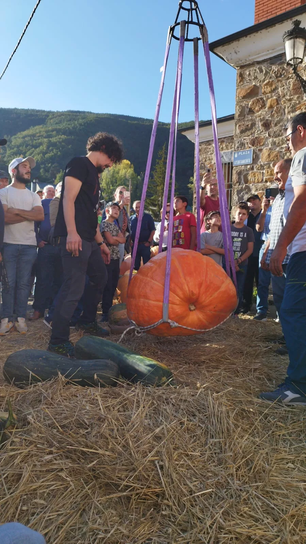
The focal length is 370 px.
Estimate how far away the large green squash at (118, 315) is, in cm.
408.2
